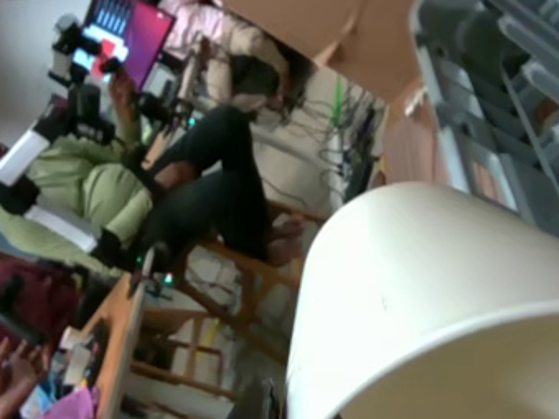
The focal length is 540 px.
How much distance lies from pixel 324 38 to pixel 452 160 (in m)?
0.279

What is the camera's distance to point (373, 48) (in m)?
0.527

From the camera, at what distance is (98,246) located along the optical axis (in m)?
1.349

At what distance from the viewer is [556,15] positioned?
1.271ft

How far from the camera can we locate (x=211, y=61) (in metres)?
3.156

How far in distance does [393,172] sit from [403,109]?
0.232ft

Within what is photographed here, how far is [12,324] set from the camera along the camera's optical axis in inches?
40.22

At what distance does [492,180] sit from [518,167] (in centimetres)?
3.1

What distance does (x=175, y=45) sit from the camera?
307.9 cm

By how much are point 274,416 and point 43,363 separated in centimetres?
105.6

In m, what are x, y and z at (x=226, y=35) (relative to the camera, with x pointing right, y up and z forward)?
(-0.311, 1.027, 3.163)

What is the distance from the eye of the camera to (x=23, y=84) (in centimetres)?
367.4

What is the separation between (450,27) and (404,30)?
0.091 m

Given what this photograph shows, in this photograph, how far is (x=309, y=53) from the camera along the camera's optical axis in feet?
1.779

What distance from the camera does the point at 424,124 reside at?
20.10 inches

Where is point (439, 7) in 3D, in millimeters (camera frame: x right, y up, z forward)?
(126, 159, 419)

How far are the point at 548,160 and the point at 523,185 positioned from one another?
4.9cm

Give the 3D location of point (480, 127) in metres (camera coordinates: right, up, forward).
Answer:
(0.127, 0.052, 0.337)
